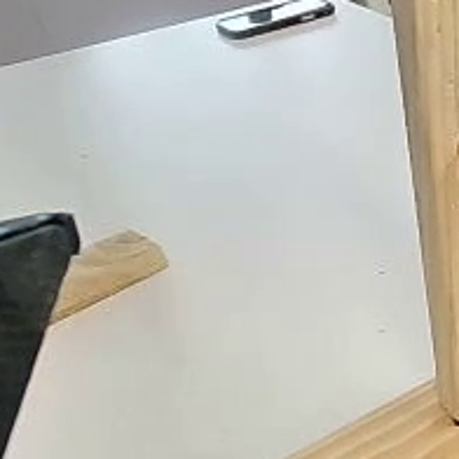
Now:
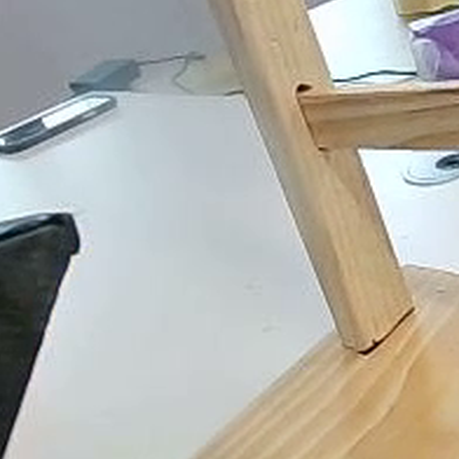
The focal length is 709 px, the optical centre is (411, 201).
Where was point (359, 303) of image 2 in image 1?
out of view
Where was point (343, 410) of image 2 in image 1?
out of view
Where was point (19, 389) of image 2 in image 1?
on the gripper
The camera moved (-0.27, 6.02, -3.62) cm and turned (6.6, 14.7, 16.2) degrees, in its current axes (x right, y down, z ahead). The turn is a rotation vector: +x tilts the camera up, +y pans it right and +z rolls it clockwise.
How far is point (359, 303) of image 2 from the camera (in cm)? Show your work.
Match in image 1: out of view, so can't triangulate
Depth ~ 31.7 cm
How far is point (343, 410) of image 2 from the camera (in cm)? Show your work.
Match in image 1: out of view, so can't triangulate
Depth ~ 29.1 cm
